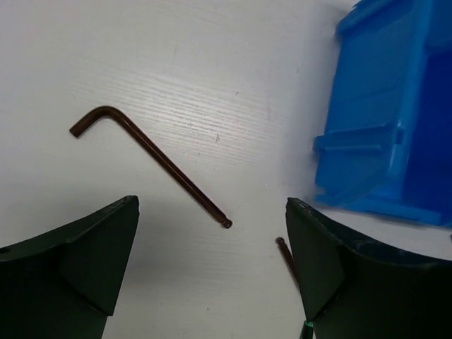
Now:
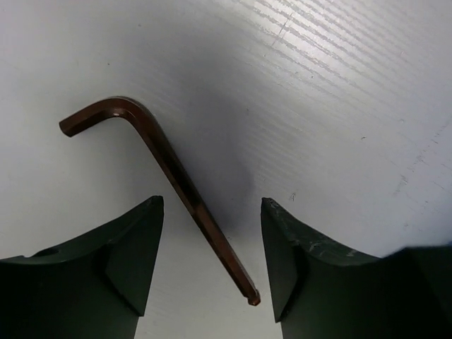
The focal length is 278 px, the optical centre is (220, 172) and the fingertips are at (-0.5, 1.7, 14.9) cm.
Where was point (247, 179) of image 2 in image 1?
[188, 134]
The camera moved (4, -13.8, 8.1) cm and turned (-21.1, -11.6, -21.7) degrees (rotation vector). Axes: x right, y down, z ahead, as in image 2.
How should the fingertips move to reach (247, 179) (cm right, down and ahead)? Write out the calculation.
Match in image 1: (188, 134)
Lens distortion: small
With the camera's turn undone = (188, 134) rotated by (21.1, 11.6, 21.7) degrees = (283, 21)
Parallax in y = 21 - 179 = -158 px
Pixels from centre = 21 - 172 = -151 px
Depth = (focal length * move down - pixels from centre * move ahead) / parallax = (278 * (-13.8) - (-151) * 8.1) / (-158) = (-3836.4 - (-1223.1)) / (-158) = -2613.3 / (-158) = 16.5 cm
Right of the camera = (x - centre x) * depth / focal length = (247 - 220) * 16.5 / 278 = 1.6 cm
Down from the camera = (y - centre y) * depth / focal length = (179 - 172) * 16.5 / 278 = 0.4 cm
From the fingertips = (right, down, depth) - fingertips = (1.6, 0.4, 16.5) - (-0.5, 1.7, 14.9) = (2.1, -1.3, 1.6) cm
Between the fingers? no
